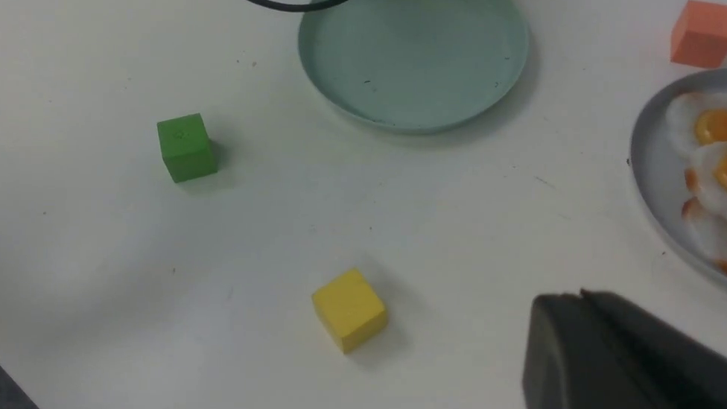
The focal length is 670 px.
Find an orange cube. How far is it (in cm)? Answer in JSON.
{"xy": [705, 29], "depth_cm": 51.5}
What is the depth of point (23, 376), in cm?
46.1
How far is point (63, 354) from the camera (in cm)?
46.6
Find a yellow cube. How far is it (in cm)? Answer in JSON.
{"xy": [348, 305], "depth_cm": 43.0}
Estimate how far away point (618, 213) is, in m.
0.48
